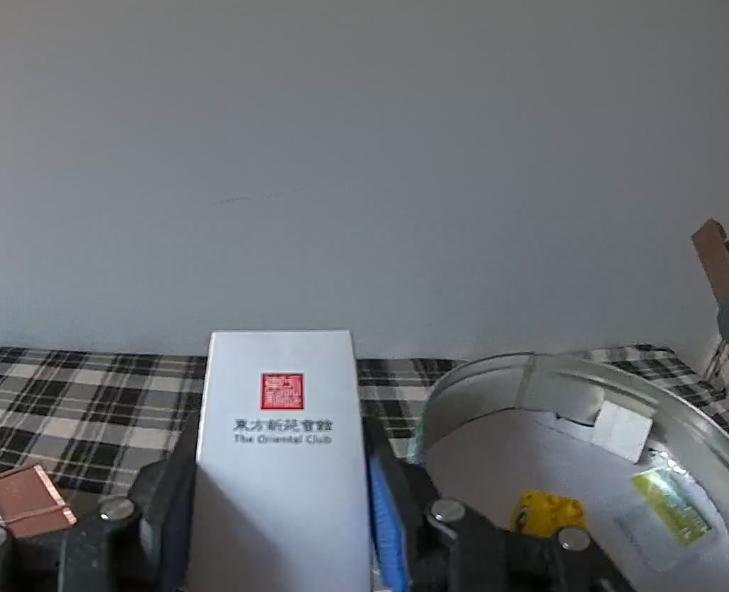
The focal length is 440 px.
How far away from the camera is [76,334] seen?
33.5 cm

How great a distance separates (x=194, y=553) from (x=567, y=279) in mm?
457

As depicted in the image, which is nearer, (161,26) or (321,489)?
(321,489)

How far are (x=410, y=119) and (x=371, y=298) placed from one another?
0.162 metres

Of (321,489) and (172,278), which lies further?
(172,278)

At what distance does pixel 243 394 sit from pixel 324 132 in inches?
10.97

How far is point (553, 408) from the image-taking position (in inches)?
13.13

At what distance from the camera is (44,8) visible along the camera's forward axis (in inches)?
9.09

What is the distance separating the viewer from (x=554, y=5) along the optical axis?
0.325m

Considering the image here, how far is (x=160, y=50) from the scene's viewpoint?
27.7 centimetres

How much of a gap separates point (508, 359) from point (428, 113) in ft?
0.687

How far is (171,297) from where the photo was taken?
34.9 cm

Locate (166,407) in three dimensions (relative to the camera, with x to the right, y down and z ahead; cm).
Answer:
(-14.6, 8.4, 29.1)

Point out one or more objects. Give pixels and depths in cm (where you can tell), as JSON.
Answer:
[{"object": "white box", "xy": [282, 402], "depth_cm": 10.3}, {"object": "comb", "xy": [720, 275]}, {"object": "green packet", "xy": [671, 505]}, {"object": "yellow toy brick", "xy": [547, 512], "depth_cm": 18.7}, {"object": "brown box", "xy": [23, 501], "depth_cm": 15.6}]

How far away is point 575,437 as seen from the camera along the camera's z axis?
315mm

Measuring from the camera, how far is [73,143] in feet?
0.928

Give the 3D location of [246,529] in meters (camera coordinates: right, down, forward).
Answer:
(-0.024, 0.050, 0.080)

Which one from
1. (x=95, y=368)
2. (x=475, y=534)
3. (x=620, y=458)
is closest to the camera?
(x=475, y=534)
